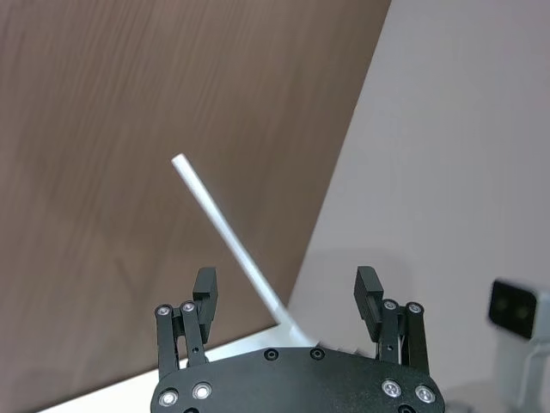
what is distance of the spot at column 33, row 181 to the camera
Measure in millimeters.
It's 279 mm away.
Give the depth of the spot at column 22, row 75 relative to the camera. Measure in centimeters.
The camera is 25.2 cm from the spot at column 22, row 75.
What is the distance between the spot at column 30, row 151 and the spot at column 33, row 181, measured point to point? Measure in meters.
0.025 m or so.
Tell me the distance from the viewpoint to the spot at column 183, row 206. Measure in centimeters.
41.7 cm.
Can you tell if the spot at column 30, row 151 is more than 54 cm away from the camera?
No.
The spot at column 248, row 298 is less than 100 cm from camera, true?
Yes.
